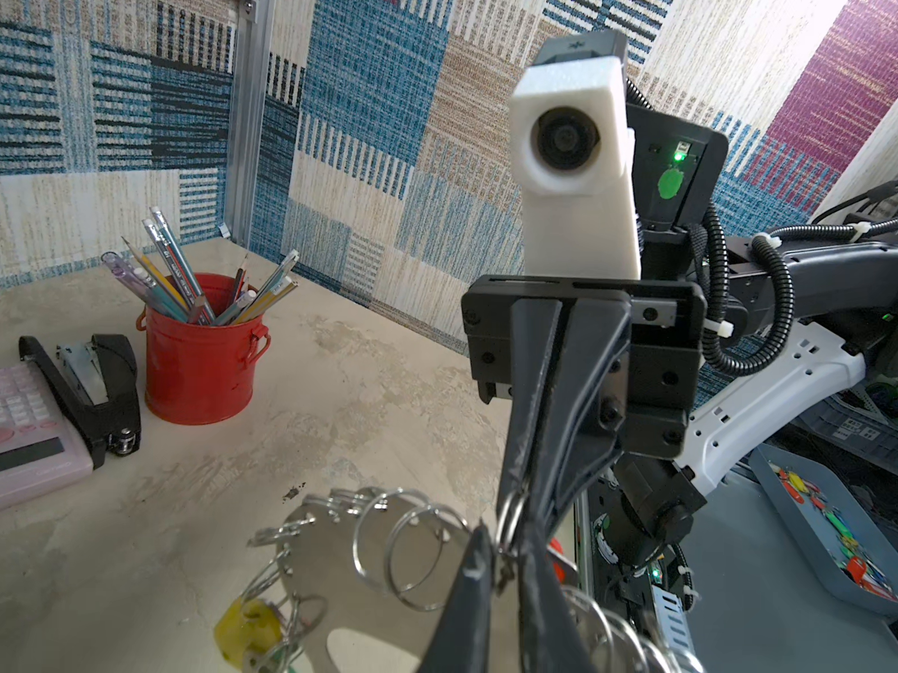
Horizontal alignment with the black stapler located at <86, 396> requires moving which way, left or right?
left
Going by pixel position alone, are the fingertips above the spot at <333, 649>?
Yes
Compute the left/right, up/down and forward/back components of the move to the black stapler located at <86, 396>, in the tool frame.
Left: 37.1 centimeters, down: 11.8 centimeters, forward: 21.8 centimeters
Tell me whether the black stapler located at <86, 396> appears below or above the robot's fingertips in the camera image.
Above
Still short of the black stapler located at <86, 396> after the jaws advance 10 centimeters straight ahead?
Yes
